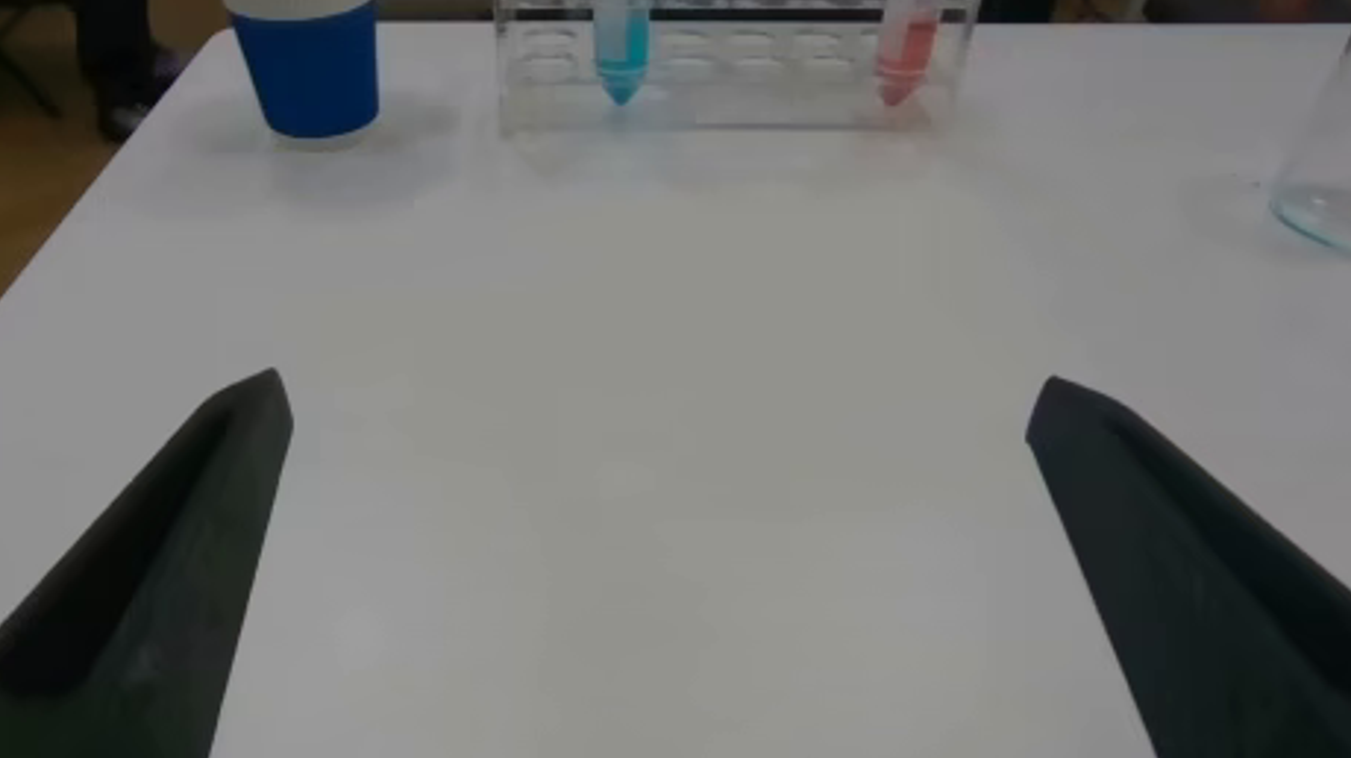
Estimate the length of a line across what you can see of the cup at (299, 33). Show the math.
Real size ≈ 6.2 cm
Opposite edges: (238, 35), (373, 32)
Apparent size = √((373 − 238)² + (35 − 32)²) = 135 px
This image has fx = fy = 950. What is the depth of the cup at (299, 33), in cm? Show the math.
Distance from the camera = focal length × real size ÷ apparent size = 950 × 6.2 ÷ 135 = 43.6 cm
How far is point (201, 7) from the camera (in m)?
2.74
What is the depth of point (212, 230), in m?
0.42
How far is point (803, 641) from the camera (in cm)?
26.4
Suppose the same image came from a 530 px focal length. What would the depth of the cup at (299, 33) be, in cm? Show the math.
Distance from the camera = focal length × real size ÷ apparent size = 530 × 6.2 ÷ 135 = 24.3 cm
